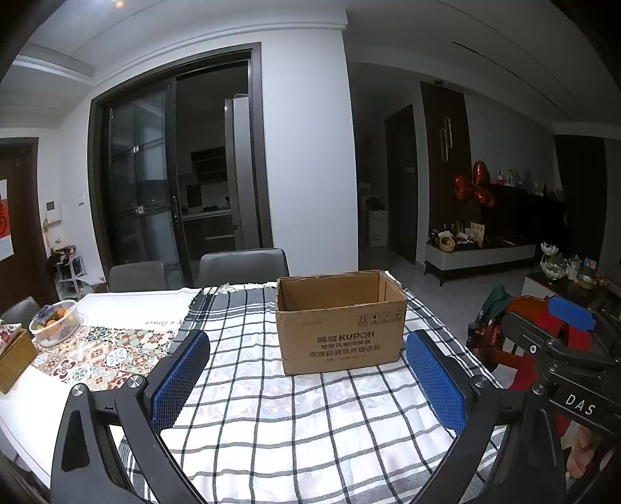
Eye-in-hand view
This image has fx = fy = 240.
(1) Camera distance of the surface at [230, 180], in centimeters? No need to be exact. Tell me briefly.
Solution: The distance between the lens and the surface at [230, 180] is 170 centimeters.
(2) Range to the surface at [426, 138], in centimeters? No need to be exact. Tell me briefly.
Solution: In this image, the depth of the surface at [426, 138] is roughly 216 centimeters.
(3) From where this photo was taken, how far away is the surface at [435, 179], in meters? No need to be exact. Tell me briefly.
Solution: Relative to the camera, the surface at [435, 179] sits at a depth of 2.28 meters.
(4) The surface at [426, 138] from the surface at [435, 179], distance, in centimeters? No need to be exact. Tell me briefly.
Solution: The distance separating the surface at [426, 138] and the surface at [435, 179] is roughly 49 centimeters.
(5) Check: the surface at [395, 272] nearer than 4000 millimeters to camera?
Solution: Yes
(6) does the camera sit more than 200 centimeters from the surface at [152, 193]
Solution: No
